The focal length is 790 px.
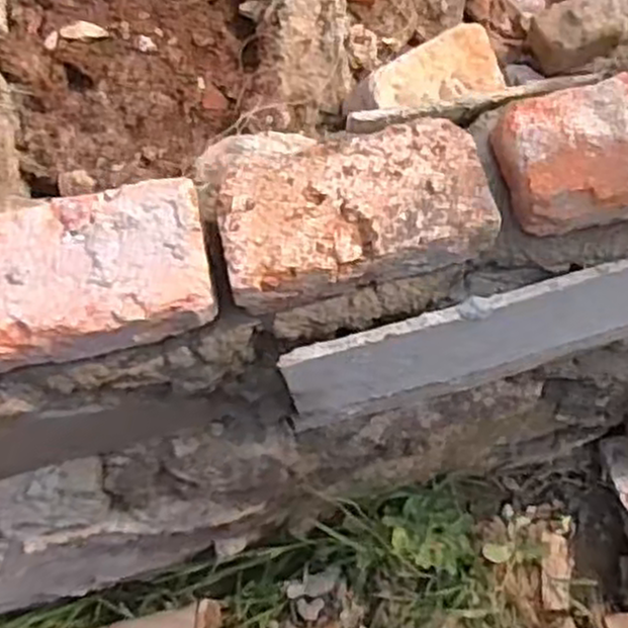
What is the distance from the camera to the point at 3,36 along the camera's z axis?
33.78 inches

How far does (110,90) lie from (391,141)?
1.753ft

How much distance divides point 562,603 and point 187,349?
85.7 cm

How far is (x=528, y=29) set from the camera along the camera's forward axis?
45.87 inches

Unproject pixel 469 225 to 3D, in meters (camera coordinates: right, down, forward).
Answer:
(0.089, -0.052, 0.439)

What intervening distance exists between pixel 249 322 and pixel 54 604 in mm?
788

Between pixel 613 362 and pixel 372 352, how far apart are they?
0.310 m

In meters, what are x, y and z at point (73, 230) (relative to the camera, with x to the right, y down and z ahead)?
(-0.134, -0.049, 0.448)

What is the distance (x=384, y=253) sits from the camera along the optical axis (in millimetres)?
439

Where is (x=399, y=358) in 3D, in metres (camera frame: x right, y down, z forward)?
(0.056, 0.026, 0.506)

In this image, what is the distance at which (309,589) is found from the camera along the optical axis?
1156mm

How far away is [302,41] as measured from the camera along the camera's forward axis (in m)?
0.936

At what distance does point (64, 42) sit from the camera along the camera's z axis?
871mm

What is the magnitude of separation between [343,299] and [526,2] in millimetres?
911

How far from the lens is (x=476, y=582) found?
1.103 meters

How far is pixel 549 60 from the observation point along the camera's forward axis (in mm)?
1116

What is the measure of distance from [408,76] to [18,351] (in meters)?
0.656

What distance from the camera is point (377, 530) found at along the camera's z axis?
1.048m
